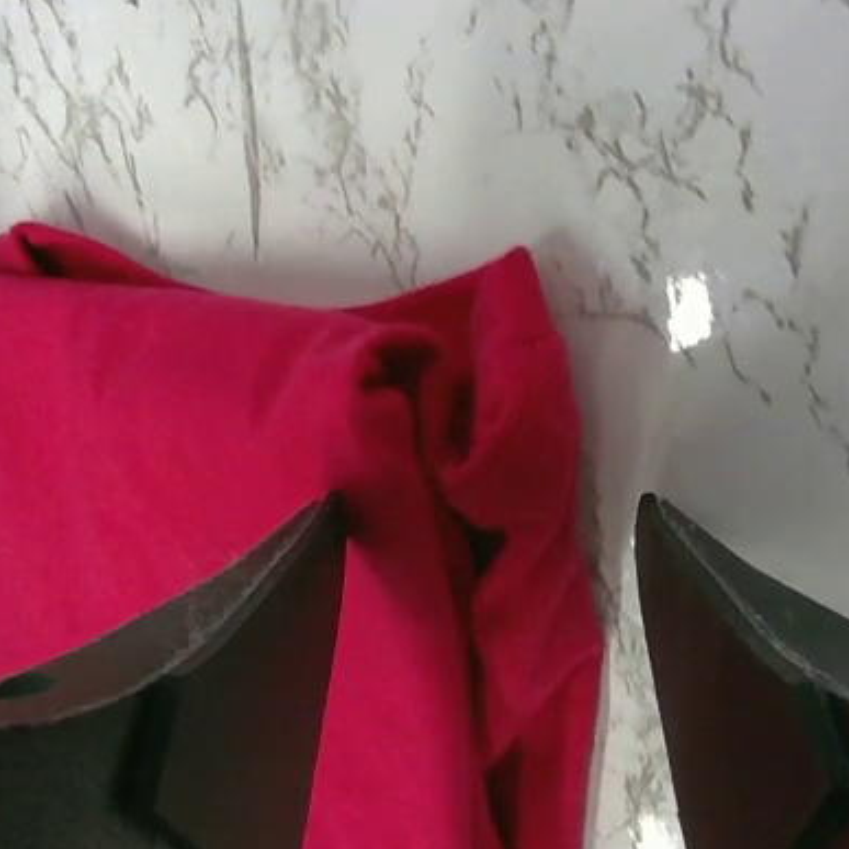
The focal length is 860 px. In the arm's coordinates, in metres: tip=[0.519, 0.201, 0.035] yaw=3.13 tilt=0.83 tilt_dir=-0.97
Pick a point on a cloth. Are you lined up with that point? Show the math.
Cloth: pixel (106, 424)
Going straight down, the gripper lands at: (489, 523)
Error right in the picture ≈ -0.095 m
Error up in the picture ≈ 0.007 m
Picture right, in the arm's axes = (cos(yaw), sin(yaw)) = (cos(3.13), sin(3.13)) = (-1.000, 0.012)
Picture up, in the arm's axes = (-sin(yaw), cos(yaw)) = (-0.012, -1.000)
Move = error right * picture right + error up * picture up = -0.095 * (-1.000, 0.012) + 0.007 * (-0.012, -1.000) = (0.095, -0.008) m
Goal = tip + move = (0.519, 0.201) + (0.095, -0.008) = (0.614, 0.193) m
Distance to move = sqrt(0.095^2 + (-0.008)^2) = 0.095 m
Lined up (within 0.02 m)? 0.095 >= 0.02, so no
